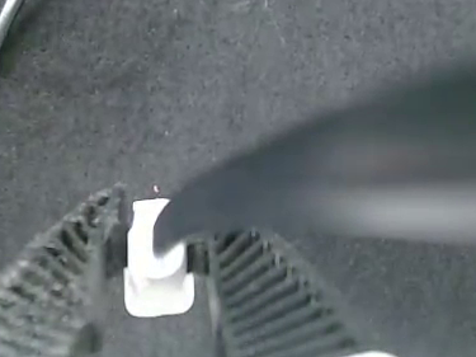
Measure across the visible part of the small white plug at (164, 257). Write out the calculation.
True size ≈ 1.2 cm
Opposite edges: (128, 259), (186, 256)
Size in pixels = √((186 − 128)² + (259 − 256)²) = 58 px
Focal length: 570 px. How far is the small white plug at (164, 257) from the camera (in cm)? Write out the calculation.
Distance from the camera = focal length × true size / size in pixels = 570 × 1.2 / 58 = 11.8 cm
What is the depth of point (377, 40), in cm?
16.5
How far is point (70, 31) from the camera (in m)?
0.171
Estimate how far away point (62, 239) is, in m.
0.113
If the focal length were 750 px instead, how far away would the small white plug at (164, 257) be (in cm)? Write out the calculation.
Distance from the camera = focal length × true size / size in pixels = 750 × 1.2 / 58 = 15.5 cm
